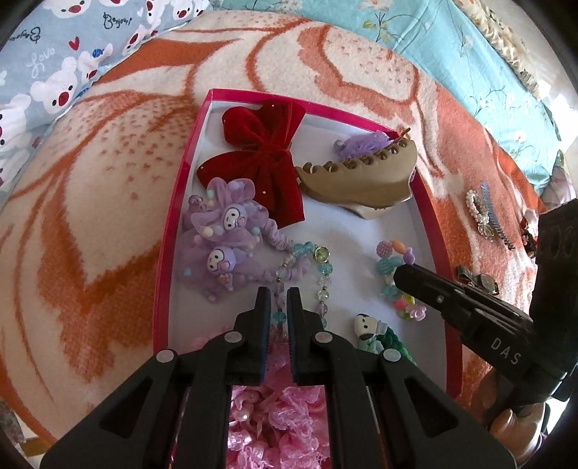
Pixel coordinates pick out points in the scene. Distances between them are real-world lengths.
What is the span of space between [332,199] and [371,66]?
1.157 feet

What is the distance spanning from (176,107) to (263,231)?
0.566 ft

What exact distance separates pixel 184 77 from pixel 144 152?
144 millimetres

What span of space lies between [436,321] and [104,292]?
0.830 ft

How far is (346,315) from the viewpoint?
139 millimetres

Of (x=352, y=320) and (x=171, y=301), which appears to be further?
(x=352, y=320)

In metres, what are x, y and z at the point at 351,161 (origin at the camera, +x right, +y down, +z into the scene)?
(0.056, -0.058, 0.158)

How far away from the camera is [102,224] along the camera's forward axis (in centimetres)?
12.3

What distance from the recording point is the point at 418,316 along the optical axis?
5.34 inches

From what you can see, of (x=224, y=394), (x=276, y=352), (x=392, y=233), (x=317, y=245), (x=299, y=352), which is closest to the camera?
(x=224, y=394)

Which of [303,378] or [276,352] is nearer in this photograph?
[303,378]

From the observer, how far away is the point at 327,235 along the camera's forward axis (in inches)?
6.39

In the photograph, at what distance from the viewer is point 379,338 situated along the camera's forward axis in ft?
0.411

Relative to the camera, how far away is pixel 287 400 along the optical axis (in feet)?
0.281

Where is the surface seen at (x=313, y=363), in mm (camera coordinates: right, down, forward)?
(12, 44, 68)

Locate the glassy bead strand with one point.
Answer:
[322,266]

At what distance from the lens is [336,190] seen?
15.8cm

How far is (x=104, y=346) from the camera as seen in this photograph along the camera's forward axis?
91mm
